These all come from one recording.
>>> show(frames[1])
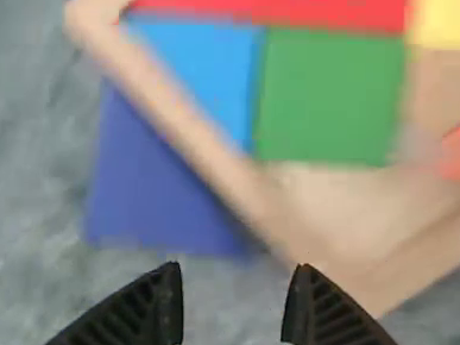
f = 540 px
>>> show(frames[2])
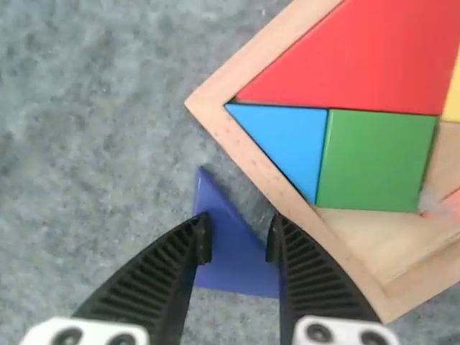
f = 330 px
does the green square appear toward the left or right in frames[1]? right
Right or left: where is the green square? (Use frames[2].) right
